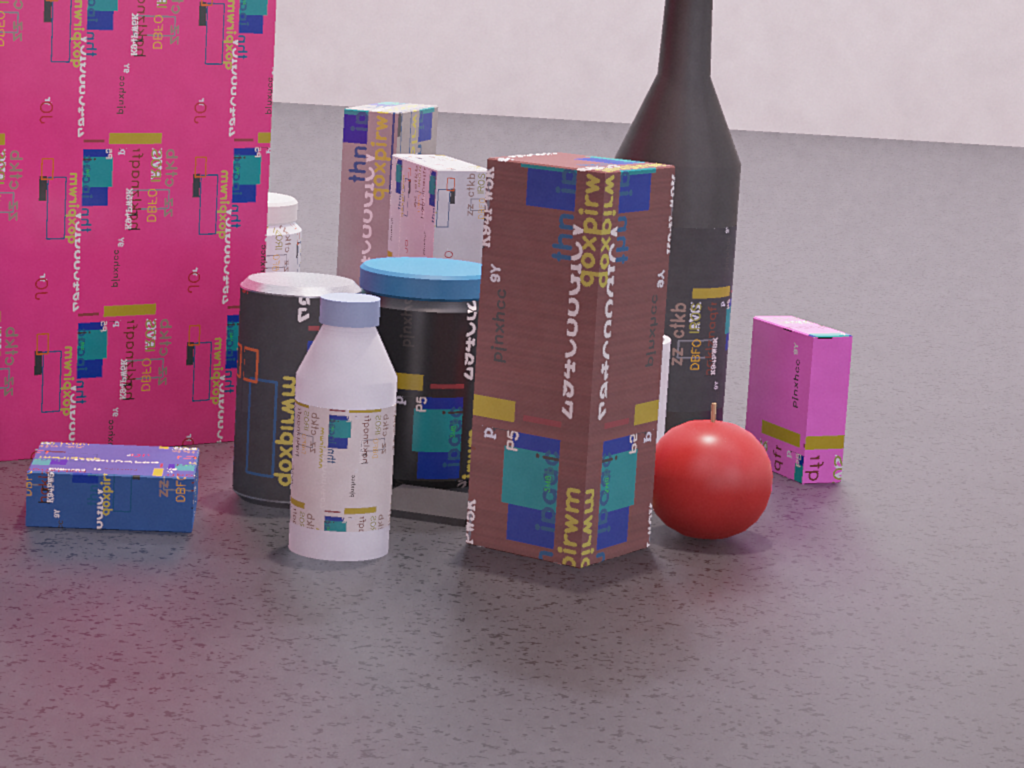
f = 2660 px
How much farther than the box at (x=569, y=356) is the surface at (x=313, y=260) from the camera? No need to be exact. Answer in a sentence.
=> Depth-wise, the surface at (x=313, y=260) exceeds the box at (x=569, y=356) by 1.1 metres.
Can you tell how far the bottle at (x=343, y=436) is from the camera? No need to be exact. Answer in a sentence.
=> The image puts the bottle at (x=343, y=436) at a depth of 1.3 metres.
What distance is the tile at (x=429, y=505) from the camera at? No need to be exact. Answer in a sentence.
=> The tile at (x=429, y=505) has a depth from the camera of 1.5 metres.
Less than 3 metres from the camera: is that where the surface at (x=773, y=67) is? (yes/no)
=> no
